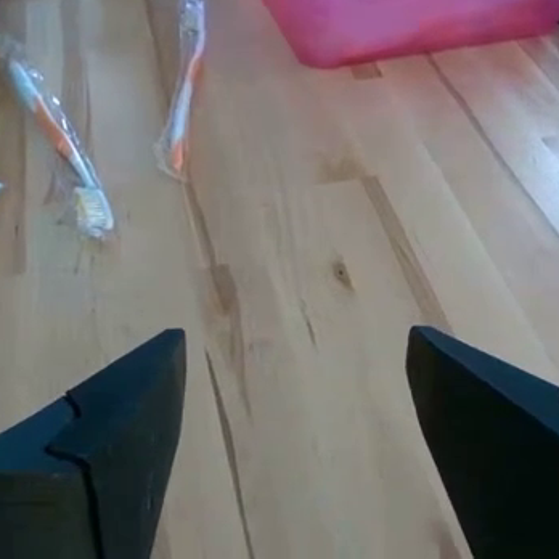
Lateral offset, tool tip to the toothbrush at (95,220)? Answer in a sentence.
Seen from the wrist camera, the toothbrush at (95,220) is offset from the fingertips by 10 cm to the left.
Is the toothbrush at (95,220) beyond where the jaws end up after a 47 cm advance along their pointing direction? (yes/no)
no
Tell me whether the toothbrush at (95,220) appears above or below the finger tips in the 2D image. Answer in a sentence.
The toothbrush at (95,220) appears above the finger tips in the 2D image.
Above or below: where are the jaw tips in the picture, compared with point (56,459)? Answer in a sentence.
The jaw tips appear above point (56,459) in the picture.
